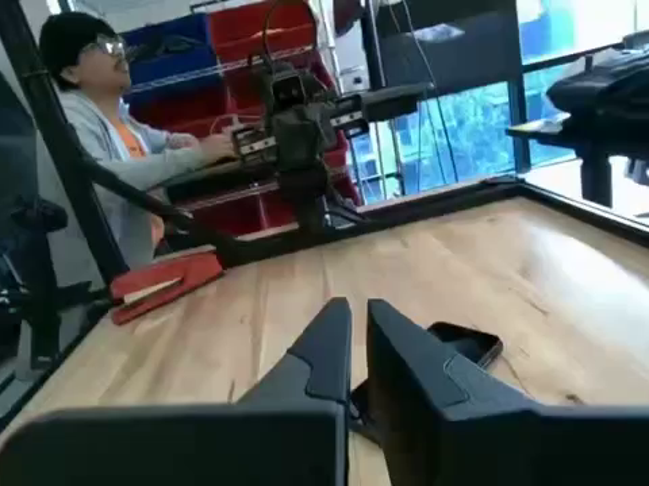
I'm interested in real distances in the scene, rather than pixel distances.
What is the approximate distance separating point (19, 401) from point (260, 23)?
1054mm

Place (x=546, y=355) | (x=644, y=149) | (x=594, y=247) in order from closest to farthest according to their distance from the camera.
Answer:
1. (x=546, y=355)
2. (x=594, y=247)
3. (x=644, y=149)

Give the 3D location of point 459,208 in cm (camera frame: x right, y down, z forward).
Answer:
(23.3, -6.0, 75.6)

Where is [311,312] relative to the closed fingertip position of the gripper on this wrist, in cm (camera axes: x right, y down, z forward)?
(-2.6, 6.6, 42.1)

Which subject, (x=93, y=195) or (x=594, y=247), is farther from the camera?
(x=93, y=195)

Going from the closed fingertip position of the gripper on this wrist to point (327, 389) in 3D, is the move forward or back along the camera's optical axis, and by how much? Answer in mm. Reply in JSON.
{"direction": "back", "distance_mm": 47}

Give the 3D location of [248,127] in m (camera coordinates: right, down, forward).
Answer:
(-0.104, -0.158, 0.597)

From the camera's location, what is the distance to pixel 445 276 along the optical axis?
540 millimetres

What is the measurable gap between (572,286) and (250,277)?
1.435 feet

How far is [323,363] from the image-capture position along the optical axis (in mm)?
70

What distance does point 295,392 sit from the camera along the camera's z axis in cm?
6.1

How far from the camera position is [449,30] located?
257.8 centimetres

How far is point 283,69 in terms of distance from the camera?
0.63m

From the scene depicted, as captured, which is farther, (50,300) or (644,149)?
(644,149)

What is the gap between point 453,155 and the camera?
2844mm

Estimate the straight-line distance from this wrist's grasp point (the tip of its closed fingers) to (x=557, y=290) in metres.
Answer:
0.41

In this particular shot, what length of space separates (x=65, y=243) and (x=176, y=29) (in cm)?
67.5

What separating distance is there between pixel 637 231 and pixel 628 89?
775 millimetres

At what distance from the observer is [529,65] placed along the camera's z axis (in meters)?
2.68

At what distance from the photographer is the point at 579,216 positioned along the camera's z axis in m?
0.61

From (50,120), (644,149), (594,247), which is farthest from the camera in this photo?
(644,149)

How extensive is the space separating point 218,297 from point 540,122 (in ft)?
4.09

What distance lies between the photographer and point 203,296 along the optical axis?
2.142 ft

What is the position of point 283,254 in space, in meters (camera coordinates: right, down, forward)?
(-0.070, 0.020, 0.747)

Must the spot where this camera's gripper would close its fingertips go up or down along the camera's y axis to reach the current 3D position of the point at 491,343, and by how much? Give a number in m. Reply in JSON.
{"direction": "down", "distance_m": 0.072}

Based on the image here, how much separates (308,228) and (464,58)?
2.34m
